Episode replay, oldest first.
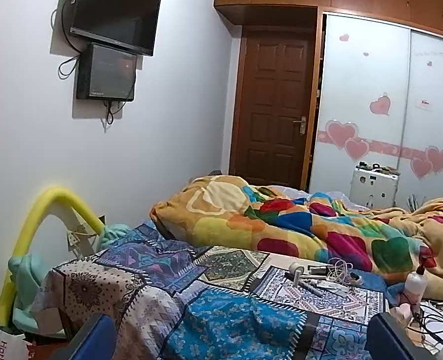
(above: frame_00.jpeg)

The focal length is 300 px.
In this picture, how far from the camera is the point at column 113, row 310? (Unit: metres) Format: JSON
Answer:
{"result_m": 0.60}
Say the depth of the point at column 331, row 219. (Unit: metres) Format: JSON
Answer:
{"result_m": 1.04}
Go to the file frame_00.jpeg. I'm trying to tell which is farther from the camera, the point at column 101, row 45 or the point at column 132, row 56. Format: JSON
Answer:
{"result": "point at column 132, row 56"}
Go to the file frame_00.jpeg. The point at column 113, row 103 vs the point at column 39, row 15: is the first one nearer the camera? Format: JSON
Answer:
{"result": false}
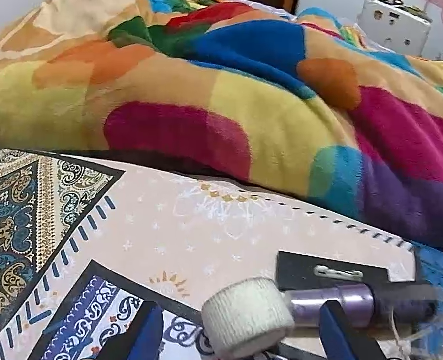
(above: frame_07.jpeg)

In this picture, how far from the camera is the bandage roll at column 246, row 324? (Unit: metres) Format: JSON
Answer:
{"result_m": 0.11}
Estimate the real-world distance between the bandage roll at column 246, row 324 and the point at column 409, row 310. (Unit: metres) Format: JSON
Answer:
{"result_m": 0.09}
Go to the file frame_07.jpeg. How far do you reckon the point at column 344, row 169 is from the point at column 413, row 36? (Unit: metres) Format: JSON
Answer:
{"result_m": 1.48}
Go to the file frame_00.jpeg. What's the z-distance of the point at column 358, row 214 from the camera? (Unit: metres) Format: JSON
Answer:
{"result_m": 1.46}
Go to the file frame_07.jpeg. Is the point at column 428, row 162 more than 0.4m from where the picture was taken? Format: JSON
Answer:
{"result": false}
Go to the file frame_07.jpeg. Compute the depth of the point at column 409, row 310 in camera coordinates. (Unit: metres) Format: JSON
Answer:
{"result_m": 0.12}
